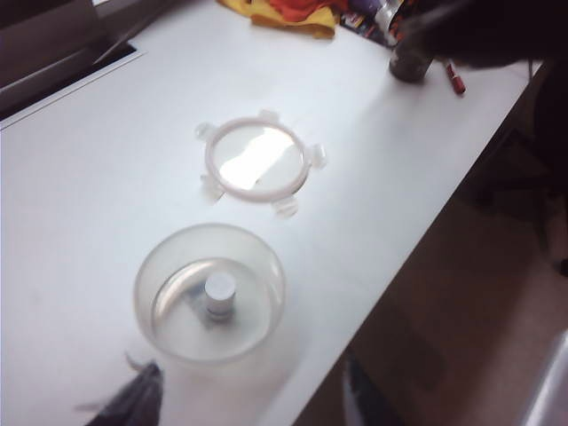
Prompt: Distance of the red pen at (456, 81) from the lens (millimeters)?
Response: ~759 millimeters

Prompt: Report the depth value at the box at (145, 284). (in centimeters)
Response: ~48 centimeters

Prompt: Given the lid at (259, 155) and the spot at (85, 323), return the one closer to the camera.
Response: the spot at (85, 323)

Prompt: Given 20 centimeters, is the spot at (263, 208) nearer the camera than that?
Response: no

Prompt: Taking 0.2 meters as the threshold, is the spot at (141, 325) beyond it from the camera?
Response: yes

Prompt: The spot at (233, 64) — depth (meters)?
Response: ~0.71 meters

